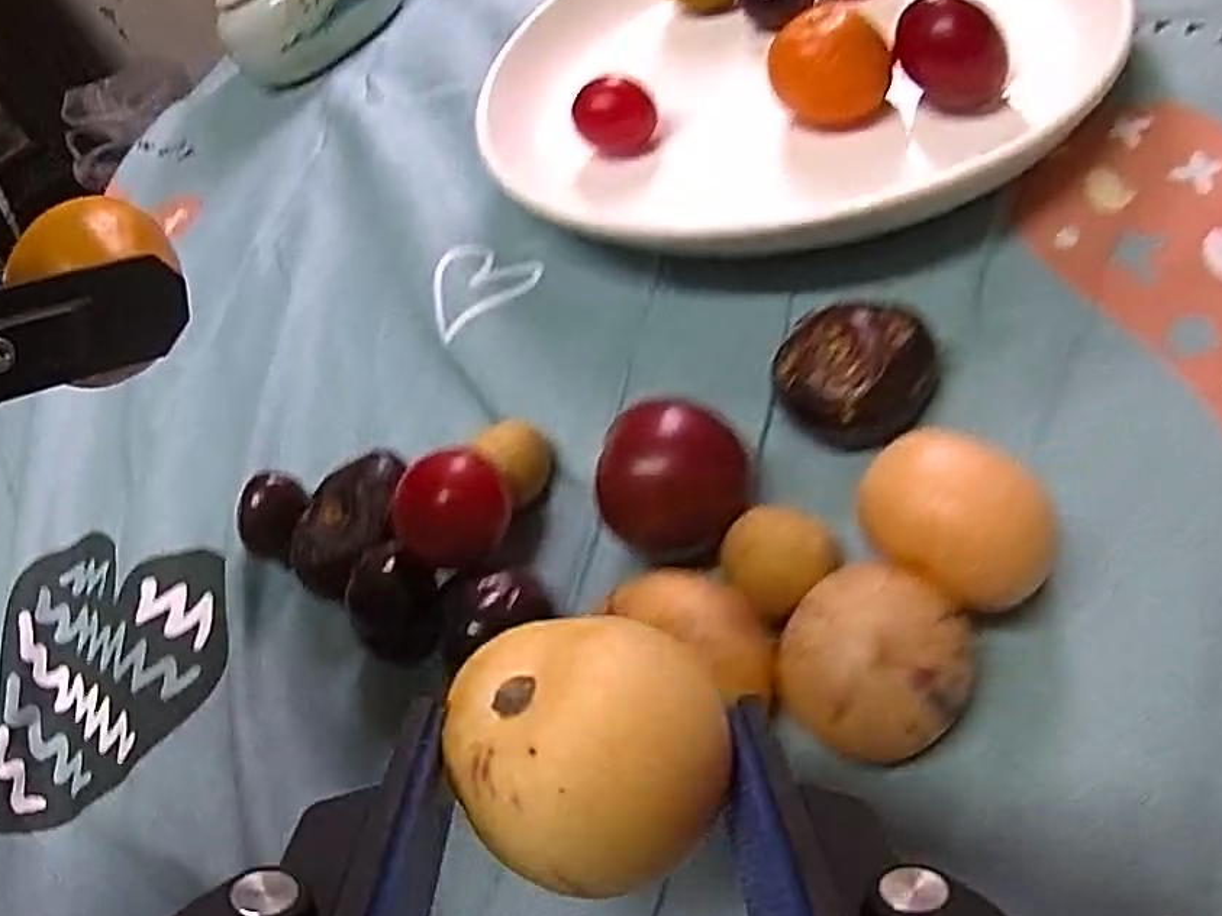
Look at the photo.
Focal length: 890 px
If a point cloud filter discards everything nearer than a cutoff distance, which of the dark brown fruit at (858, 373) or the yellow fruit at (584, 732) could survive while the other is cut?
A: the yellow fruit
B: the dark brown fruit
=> B
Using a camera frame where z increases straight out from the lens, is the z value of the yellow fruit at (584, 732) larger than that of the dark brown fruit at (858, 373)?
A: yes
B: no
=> B
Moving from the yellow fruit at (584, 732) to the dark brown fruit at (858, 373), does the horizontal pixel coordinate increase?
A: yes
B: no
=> A
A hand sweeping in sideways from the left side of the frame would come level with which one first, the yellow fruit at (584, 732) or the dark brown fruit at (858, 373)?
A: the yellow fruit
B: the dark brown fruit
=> A
